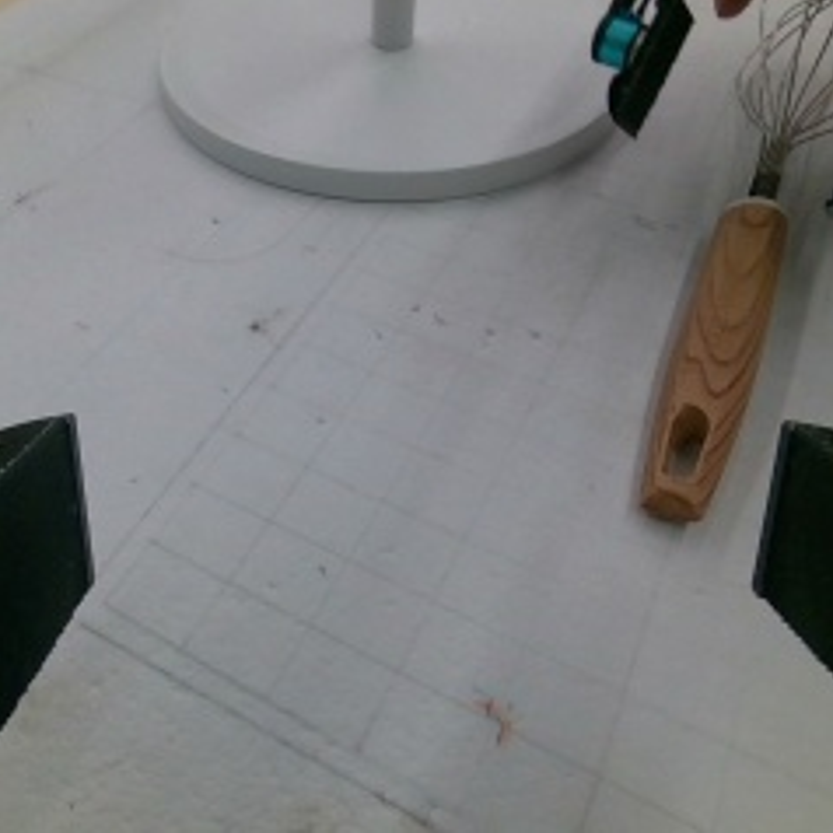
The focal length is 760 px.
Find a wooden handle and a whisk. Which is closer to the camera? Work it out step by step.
Wooden handle: pixel (719, 344), depth ≈ 21.5 cm
Whisk: pixel (813, 61), depth ≈ 35.3 cm
Comparison: 21.5 < 35.3
Closer: wooden handle
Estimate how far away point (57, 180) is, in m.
0.303
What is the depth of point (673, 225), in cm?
27.9
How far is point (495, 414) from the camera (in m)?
0.226
